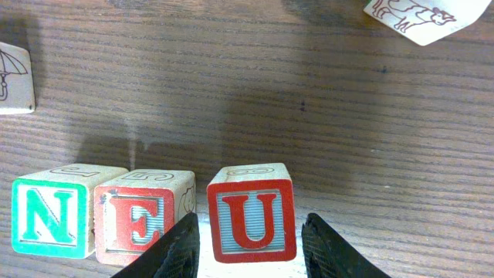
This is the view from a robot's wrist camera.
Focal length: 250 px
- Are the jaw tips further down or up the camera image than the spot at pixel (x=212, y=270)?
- The jaw tips are further up in the camera image.
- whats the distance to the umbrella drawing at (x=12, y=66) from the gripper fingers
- 12.3cm from the fingertips.
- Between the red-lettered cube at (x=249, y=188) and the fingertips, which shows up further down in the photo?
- In the photo, the fingertips appear further down.
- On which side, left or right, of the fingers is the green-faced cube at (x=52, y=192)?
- Easy: left.
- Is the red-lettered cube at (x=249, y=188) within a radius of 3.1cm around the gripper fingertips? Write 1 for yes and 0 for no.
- 1
